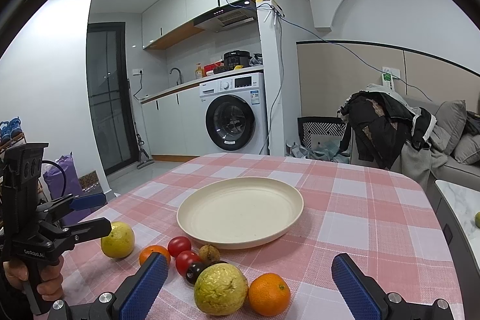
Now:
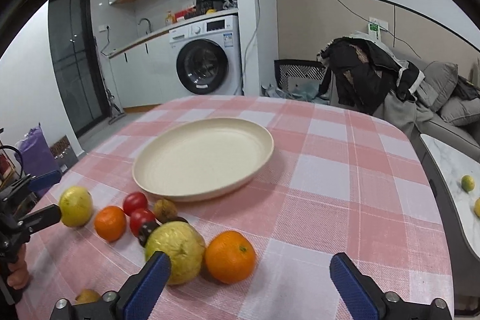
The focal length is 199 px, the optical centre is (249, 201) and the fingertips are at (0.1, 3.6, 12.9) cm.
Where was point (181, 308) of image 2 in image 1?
out of view
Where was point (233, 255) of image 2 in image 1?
[274, 291]
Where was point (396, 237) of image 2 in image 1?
[410, 277]
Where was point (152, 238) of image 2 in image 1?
[204, 274]
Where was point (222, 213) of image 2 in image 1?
[259, 261]
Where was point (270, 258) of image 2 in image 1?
[301, 298]
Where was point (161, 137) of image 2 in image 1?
[201, 190]
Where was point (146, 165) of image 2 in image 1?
[188, 213]
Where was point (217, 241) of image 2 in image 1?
[259, 280]
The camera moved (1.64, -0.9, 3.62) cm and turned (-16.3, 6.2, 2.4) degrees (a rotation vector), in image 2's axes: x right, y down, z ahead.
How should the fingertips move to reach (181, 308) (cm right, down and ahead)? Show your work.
Match in image 1: out of view, so can't triangulate
Depth by eye ≈ 13.6 cm
Right of the camera ≈ -5.5 cm
Down from the camera ≈ 8.6 cm
From the fingertips = (right, down, depth) - fingertips = (-5.5, 8.6, 13.6) - (0.1, 3.6, 12.9) = (-5.6, 5.0, 0.7) cm
Between the fingers? no
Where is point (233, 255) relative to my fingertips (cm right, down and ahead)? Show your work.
Match in image 1: (274, 291)
Lens distortion: too large to triangulate
Depth by eye ≈ 13.7 cm
Right of the camera = (x - centre x) × depth / focal length = (233 - 249) × 13.7 / 199 = -1.1 cm
Down from the camera = (y - centre y) × depth / focal length = (255 - 201) × 13.7 / 199 = 3.7 cm
From the fingertips = (right, down, depth) - fingertips = (-1.1, 3.7, 13.7) - (0.1, 3.6, 12.9) = (-1.2, 0.1, 0.8) cm
Between the fingers? maybe
